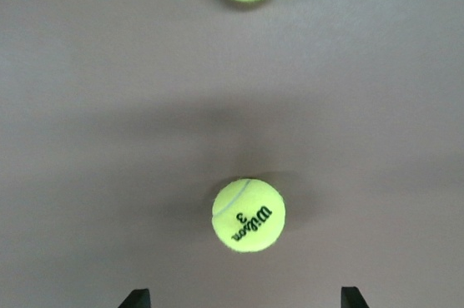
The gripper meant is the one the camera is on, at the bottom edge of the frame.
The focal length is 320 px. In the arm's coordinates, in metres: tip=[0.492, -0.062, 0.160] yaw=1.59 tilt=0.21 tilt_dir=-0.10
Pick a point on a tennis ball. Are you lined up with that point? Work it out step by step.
Tennis ball: pixel (249, 208)
Spot straight below the gripper: (256, 204)
Offset right in the picture ≈ -0.005 m
Offset up in the picture ≈ -0.003 m
Picture right, in the arm's axes = (cos(yaw), sin(yaw)) = (cos(1.59), sin(1.59)) = (-0.019, 1.000)
Picture up, in the arm's axes = (-sin(yaw), cos(yaw)) = (-1.000, -0.019)
Move = offset right · picture right + offset up · picture up = -0.005 · (-0.019, 1.000) + (-0.003) · (-1.000, -0.019) = (0.003, -0.005) m
New position = tip + move = (0.492, -0.062) + (0.003, -0.005) = (0.495, -0.067) m
Distance to move = √(0.003² + (-0.005)²) = 0.006 m
Lined up (within 0.02 m)? 0.006 < 0.02, so yes
